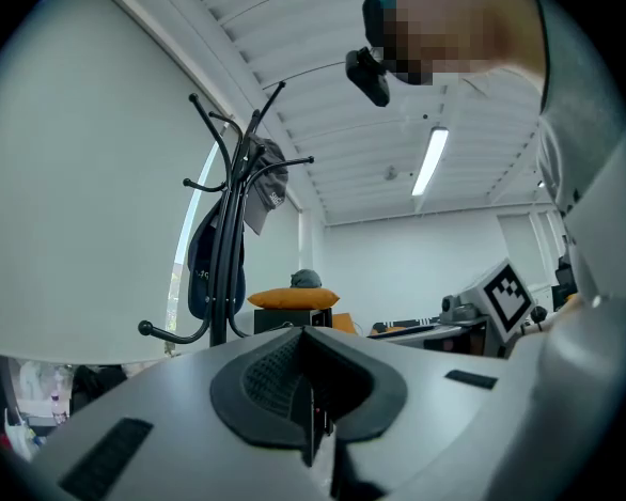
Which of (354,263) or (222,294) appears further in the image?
(354,263)

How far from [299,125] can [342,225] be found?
2.276 metres

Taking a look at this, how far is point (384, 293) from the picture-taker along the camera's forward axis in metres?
2.826

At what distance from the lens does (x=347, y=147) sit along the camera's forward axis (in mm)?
1852

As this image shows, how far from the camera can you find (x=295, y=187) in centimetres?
219.1

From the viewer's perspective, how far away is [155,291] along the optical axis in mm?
545

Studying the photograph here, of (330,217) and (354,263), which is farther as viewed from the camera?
(330,217)

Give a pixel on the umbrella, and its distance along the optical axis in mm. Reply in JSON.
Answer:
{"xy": [219, 262], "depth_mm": 282}

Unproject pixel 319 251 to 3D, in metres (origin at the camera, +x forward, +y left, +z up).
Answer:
(2.881, -0.125, -0.019)

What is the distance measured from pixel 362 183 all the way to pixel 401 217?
1.325m

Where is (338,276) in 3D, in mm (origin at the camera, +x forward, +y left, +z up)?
(3160, -501, -509)

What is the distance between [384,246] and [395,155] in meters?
1.726

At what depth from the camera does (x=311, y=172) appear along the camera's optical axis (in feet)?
7.520

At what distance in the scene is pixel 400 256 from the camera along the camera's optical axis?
2958mm

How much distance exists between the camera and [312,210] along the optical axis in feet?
9.028

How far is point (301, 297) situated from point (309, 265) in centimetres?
146.9

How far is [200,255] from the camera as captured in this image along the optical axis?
0.314 meters

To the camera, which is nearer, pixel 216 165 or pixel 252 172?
pixel 252 172
